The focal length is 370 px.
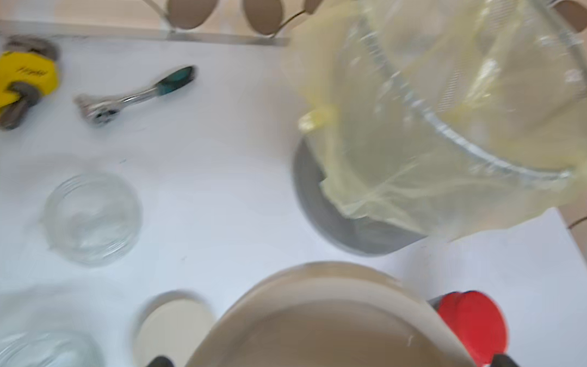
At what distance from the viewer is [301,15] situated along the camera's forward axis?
2.018 ft

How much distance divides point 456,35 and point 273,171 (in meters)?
0.28

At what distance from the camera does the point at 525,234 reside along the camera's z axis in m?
0.59

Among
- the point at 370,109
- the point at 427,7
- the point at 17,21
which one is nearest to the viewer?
the point at 370,109

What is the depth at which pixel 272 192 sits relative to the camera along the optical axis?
496 mm

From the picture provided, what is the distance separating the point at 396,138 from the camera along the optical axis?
259 mm

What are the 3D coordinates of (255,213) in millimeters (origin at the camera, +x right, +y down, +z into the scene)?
(-45, 35, 478)

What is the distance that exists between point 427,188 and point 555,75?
218mm

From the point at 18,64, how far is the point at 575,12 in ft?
2.95

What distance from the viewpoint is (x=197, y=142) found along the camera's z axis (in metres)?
0.50

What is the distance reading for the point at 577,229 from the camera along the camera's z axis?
0.67 m

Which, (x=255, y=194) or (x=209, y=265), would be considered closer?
(x=209, y=265)

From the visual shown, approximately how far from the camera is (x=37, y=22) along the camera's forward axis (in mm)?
526

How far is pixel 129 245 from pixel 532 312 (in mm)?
568

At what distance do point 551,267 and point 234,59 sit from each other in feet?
2.02

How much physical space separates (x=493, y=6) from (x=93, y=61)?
505 millimetres

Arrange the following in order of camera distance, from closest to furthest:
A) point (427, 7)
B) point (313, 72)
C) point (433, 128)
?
point (433, 128) < point (313, 72) < point (427, 7)

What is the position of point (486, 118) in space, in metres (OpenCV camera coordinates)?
(0.232, -0.073, 0.411)

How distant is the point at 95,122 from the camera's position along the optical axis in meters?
0.46

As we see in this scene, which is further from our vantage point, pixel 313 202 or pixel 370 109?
pixel 313 202

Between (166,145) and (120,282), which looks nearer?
(120,282)

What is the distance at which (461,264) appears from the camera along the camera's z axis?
0.53m

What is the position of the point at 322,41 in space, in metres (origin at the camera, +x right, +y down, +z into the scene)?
(0.024, -0.104, 0.281)
